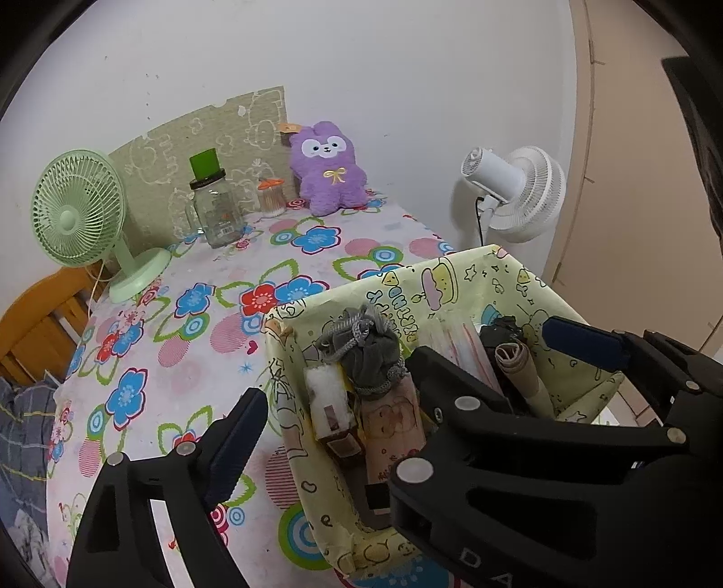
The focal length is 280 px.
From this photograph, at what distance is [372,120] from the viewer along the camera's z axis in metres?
0.542

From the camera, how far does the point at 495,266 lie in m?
0.214

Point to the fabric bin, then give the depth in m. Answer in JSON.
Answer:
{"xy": [457, 288], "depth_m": 0.217}

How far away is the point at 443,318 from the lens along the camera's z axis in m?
0.231

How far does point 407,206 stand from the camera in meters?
0.733

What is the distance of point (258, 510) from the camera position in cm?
16.5

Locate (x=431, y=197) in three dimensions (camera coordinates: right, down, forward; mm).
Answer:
(193, -343, 739)

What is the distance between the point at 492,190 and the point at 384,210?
32.0cm

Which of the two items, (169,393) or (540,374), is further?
(169,393)

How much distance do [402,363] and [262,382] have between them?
0.151 meters

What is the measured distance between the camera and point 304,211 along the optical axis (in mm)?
535

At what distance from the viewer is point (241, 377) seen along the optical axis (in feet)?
0.846

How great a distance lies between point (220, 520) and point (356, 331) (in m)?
0.192

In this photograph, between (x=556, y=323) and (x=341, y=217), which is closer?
(x=556, y=323)

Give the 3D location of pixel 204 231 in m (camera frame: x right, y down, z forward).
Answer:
(-0.298, -0.158, 0.441)

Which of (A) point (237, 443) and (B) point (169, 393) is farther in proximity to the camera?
(B) point (169, 393)

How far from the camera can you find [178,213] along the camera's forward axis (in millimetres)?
506

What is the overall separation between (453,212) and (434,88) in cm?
39.7
